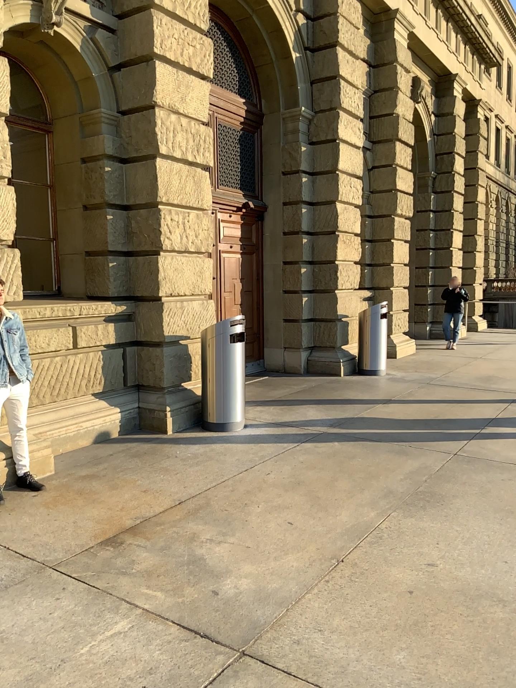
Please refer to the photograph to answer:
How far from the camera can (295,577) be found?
3.18 metres

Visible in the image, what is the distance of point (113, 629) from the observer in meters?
2.73

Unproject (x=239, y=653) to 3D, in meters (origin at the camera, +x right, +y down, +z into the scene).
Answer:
(-0.08, 1.42, 2.56)

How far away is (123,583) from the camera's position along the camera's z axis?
3.13 metres

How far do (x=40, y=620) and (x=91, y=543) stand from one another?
785 millimetres

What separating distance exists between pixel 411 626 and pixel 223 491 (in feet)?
6.57

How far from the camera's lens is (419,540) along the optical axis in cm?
359

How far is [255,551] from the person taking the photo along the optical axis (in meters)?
3.49

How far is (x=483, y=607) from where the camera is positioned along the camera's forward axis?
115 inches

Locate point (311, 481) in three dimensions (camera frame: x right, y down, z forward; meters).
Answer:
(0.45, 1.17, 4.63)

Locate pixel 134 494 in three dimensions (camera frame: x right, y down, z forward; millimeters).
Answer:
(-954, 1230, 4441)

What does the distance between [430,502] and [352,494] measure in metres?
0.57

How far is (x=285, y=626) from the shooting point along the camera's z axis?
108 inches

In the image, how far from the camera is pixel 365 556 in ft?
11.2

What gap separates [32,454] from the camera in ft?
15.7
